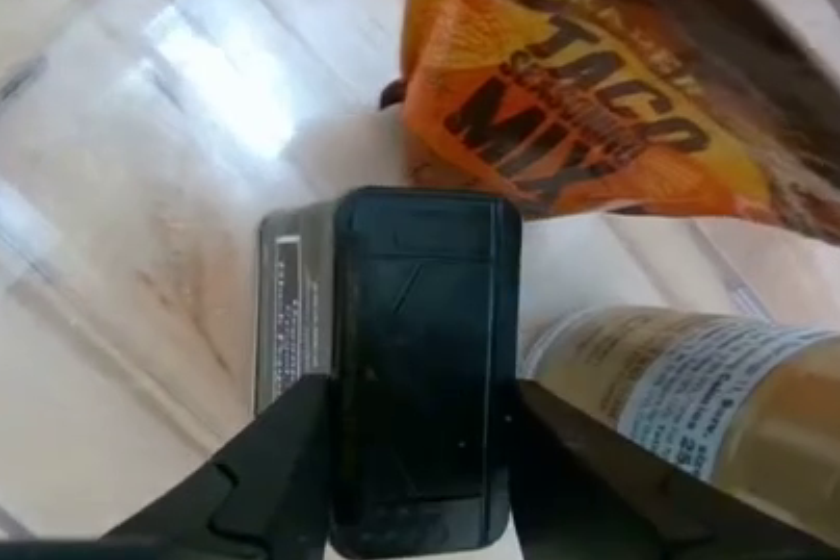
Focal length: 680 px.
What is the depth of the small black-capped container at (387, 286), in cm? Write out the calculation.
Physical size ≈ 5.7 cm
Edge pixels: (377, 559), (392, 189)
Size in the image = √((392 - 377)² + (559 - 189)²) = 370 px
Depth = focal length · physical size / size in the image = 680 · 5.7 / 370 = 10.5 cm
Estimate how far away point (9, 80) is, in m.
0.17
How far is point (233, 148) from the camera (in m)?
0.18
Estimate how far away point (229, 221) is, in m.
0.18
